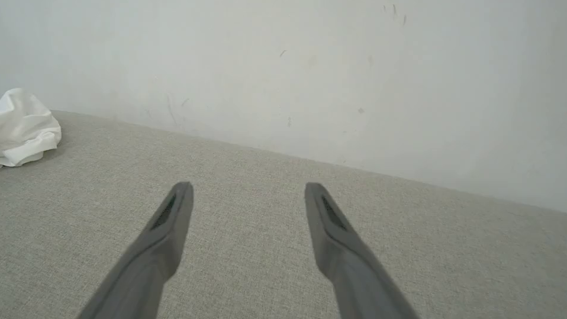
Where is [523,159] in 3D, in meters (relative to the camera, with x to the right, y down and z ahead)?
(0.399, 0.001, 0.518)

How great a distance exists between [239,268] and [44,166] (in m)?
0.304

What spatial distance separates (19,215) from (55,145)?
0.459 ft

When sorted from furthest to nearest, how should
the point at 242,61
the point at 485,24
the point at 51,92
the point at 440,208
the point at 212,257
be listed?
the point at 51,92 > the point at 242,61 > the point at 485,24 > the point at 440,208 > the point at 212,257

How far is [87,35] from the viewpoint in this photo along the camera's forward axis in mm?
585

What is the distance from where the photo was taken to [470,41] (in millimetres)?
464

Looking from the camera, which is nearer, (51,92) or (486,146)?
(486,146)

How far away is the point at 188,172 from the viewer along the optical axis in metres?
0.369

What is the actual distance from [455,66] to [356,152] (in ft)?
0.669

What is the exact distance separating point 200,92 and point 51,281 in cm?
44.7

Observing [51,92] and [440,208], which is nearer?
[440,208]

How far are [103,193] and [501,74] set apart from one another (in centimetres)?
57.9

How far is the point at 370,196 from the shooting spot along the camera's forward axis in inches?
14.87

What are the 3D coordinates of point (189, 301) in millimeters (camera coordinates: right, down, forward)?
(-71, 109, 212)

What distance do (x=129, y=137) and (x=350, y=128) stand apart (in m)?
0.383

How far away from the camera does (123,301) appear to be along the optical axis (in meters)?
0.059

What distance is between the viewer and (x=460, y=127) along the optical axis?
20.38 inches

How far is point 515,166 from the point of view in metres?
0.526

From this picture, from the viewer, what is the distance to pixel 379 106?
530 mm

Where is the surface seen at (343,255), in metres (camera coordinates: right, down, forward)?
(0.017, 0.027, 0.083)

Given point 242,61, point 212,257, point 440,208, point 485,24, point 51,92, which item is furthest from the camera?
point 51,92

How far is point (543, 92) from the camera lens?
18.53 inches

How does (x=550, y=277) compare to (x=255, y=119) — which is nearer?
(x=550, y=277)
